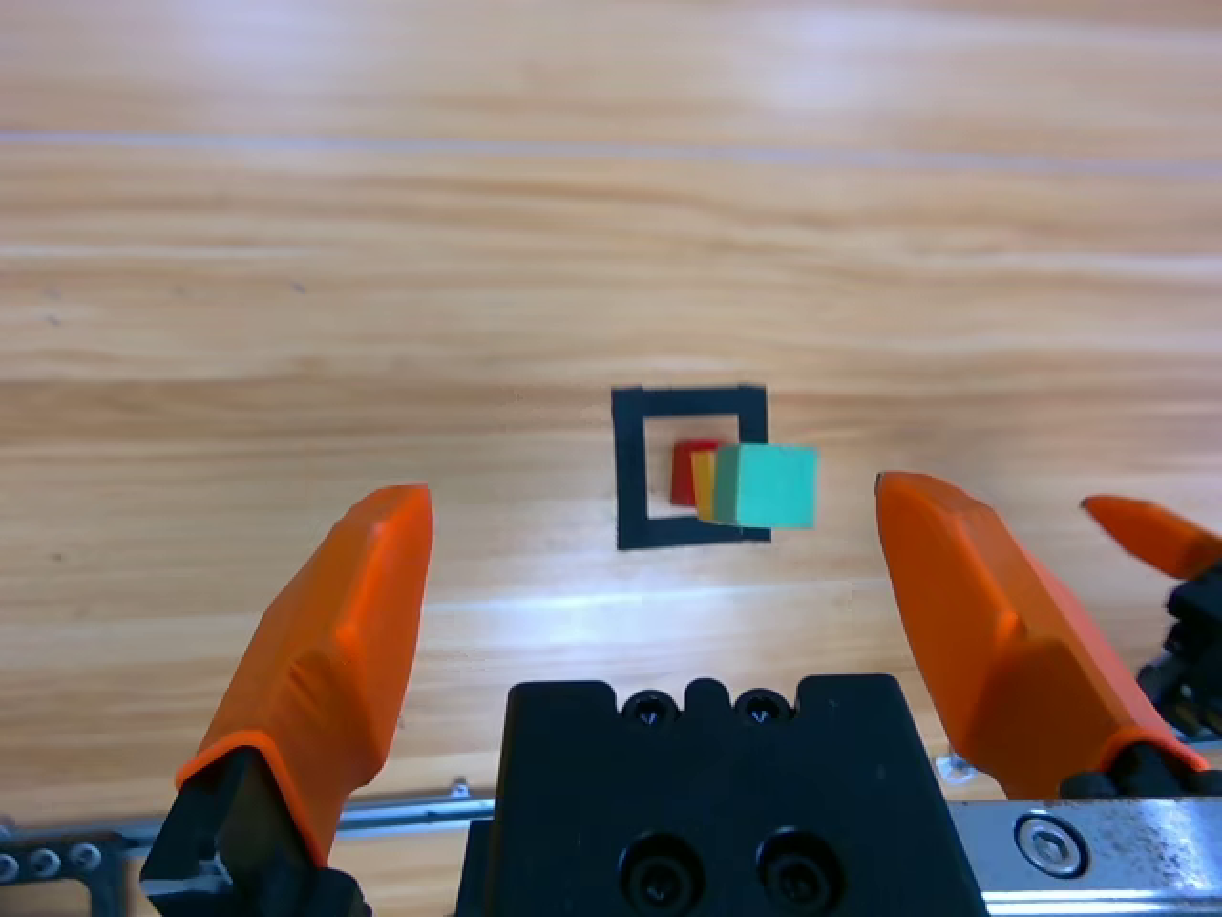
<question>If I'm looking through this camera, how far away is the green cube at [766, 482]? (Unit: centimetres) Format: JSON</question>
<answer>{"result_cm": 36.1}</answer>
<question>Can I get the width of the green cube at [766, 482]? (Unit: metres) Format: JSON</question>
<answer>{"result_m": 0.050}</answer>
